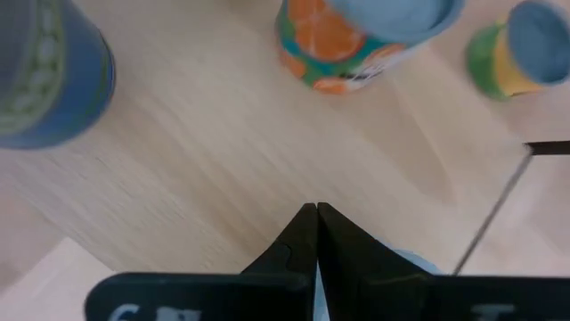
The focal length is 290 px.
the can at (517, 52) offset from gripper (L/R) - right: 16 cm
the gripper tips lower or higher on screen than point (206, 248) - higher
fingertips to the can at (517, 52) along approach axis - 13 cm
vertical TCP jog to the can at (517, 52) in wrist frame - up: 6 cm
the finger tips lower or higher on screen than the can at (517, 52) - lower
